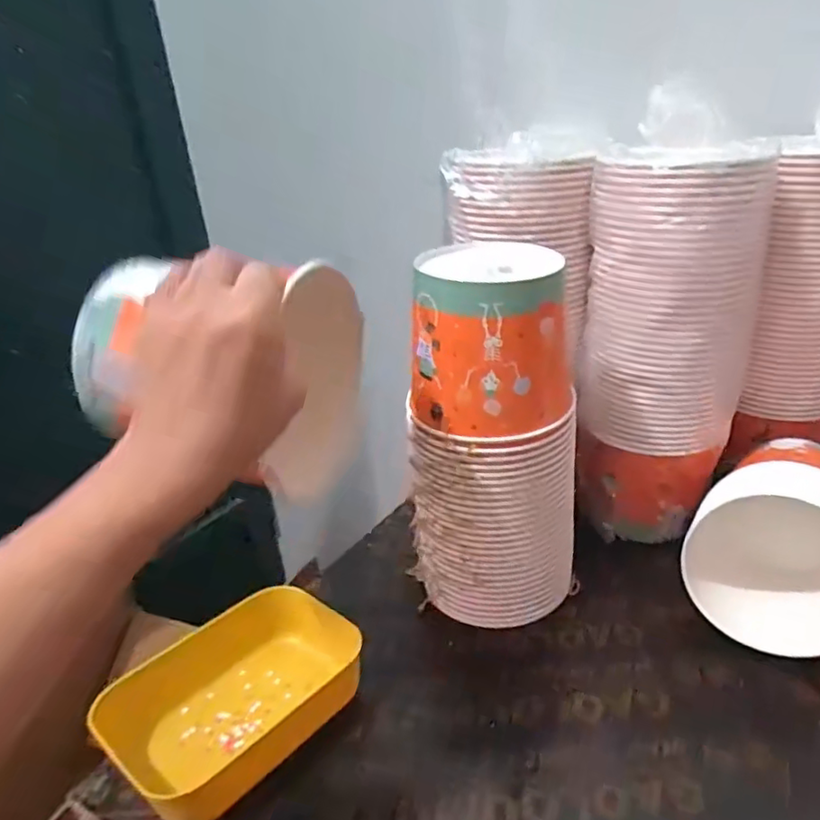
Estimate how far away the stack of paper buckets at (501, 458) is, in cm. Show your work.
Endpoints: (491, 242), (491, 628)
Real size ≈ 37.1 cm
Size in the image = 628 − 242 = 386 px
Focal length ≈ 600 px
Depth = focal length × real size ÷ size in the image = 600 × 37.1 ÷ 386 = 57.7 cm
